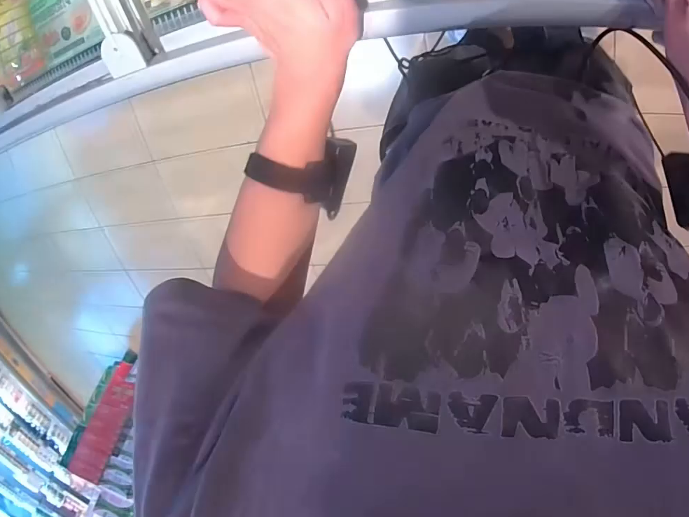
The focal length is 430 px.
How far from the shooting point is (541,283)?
225 millimetres

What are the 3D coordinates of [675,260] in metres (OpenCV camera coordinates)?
(0.219, 0.004, 0.226)

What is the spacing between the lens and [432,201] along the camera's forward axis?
0.297m

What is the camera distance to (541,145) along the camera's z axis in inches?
13.80

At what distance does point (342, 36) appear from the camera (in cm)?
30.9

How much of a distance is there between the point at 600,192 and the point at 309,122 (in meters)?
0.245

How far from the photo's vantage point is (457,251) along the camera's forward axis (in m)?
0.254

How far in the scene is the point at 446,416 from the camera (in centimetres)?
18.1

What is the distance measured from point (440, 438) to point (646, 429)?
0.095 meters

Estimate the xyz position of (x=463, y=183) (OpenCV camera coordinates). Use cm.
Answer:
(8.6, -5.5, 30.3)

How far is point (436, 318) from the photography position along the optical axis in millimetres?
220

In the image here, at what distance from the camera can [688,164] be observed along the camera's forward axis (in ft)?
0.919

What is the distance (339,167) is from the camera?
0.414 meters

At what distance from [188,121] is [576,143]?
181.0cm

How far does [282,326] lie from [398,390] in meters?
0.109

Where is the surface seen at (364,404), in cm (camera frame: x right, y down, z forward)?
(0.8, 6.9, 19.7)
